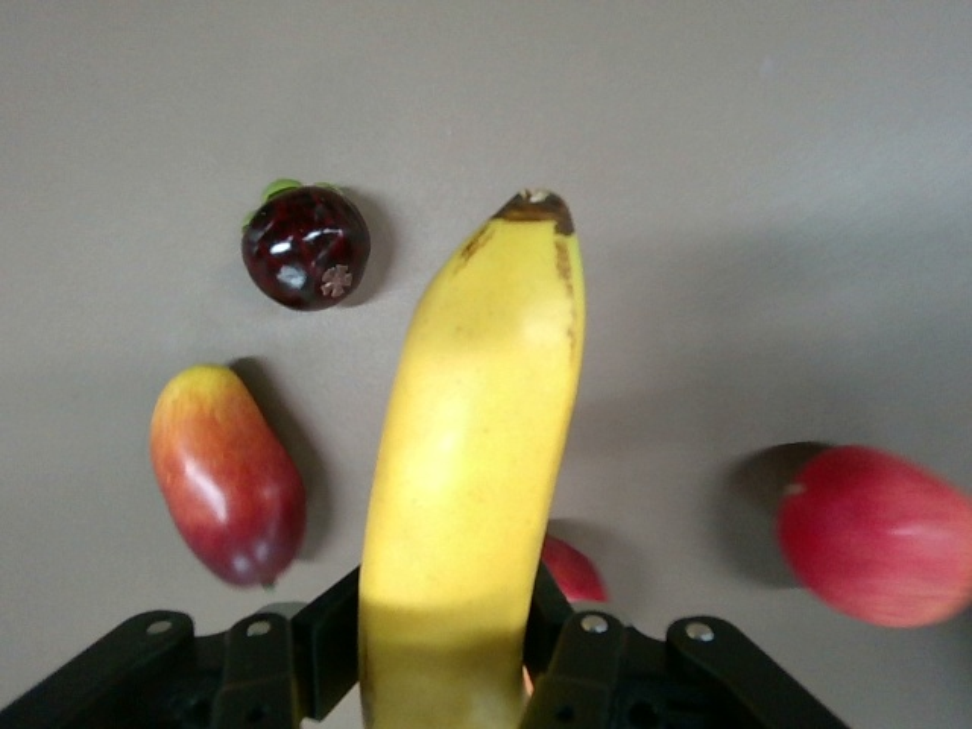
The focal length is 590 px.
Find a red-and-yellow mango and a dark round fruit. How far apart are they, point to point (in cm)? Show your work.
Red-and-yellow mango: pixel (227, 470), depth ≈ 29.2 cm
Dark round fruit: pixel (306, 245), depth ≈ 27.1 cm
Offset in the image plane ≈ 11.7 cm
Depth offset = 29.2 - 27.1 = 2.1 cm
Distance = √(offset in the image plane² + depth offset²) = √(11.7² + 2.1²) = 11.9 cm
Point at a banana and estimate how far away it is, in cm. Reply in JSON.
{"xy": [470, 454], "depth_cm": 10.6}
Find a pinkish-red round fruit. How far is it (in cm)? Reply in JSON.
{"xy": [875, 530], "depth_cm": 24.0}
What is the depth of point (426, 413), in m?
0.11
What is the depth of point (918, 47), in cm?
27.2
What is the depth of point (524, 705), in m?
0.09
